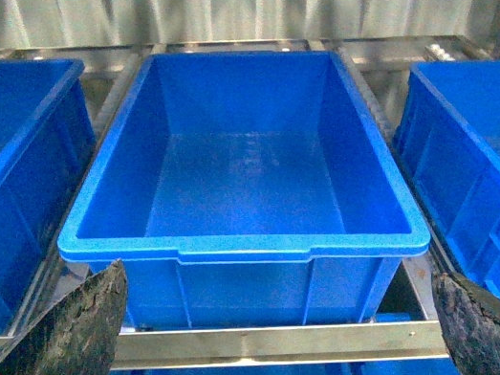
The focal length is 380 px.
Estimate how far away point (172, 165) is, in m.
0.727
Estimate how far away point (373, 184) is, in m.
0.469
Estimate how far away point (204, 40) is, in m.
1.248
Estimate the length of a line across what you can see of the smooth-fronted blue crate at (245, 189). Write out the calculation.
True size: about 34.2 cm
Edges: (79, 193), (406, 185)
Size in the image = sqrt((406 - 79)^2 + (193 - 185)^2) = 327 px
